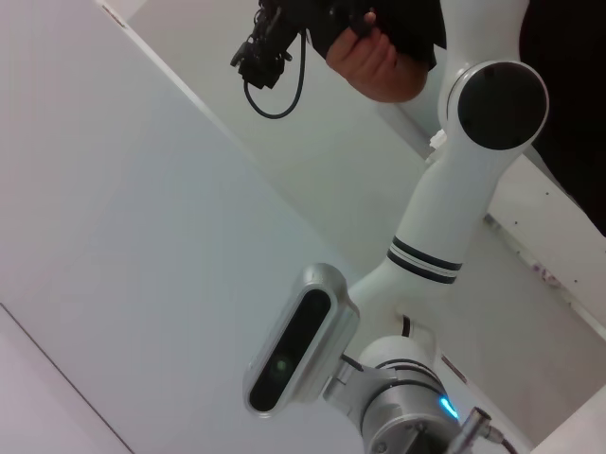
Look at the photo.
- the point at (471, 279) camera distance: 1.9m
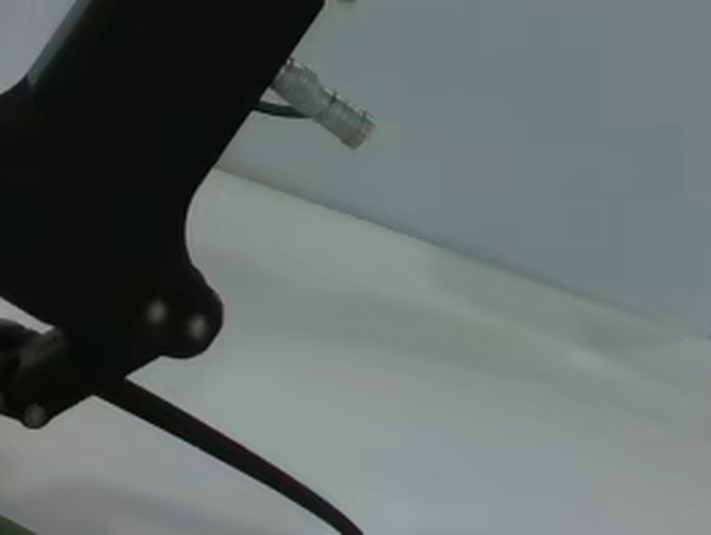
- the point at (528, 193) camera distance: 0.8m
